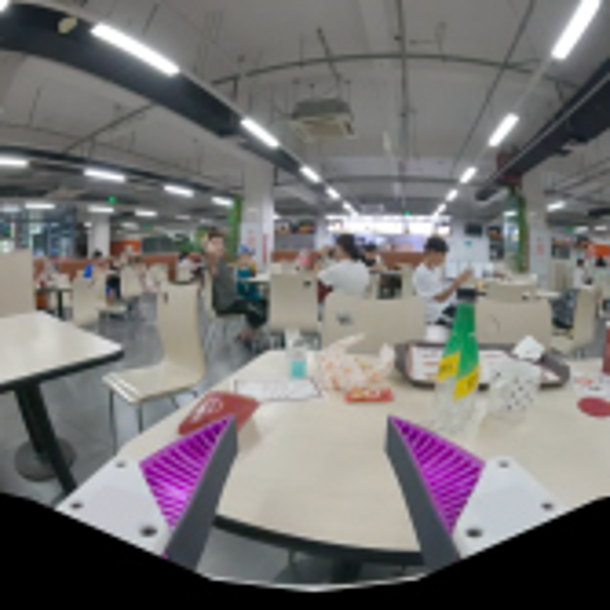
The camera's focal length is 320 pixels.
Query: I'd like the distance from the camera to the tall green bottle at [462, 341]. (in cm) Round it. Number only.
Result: 40
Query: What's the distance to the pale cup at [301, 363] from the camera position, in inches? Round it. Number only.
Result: 26
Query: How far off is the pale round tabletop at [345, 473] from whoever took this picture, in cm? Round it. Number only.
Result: 35
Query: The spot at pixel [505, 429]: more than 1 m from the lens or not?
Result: No
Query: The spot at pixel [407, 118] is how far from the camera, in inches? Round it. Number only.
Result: 180
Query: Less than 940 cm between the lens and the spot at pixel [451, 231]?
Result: Yes
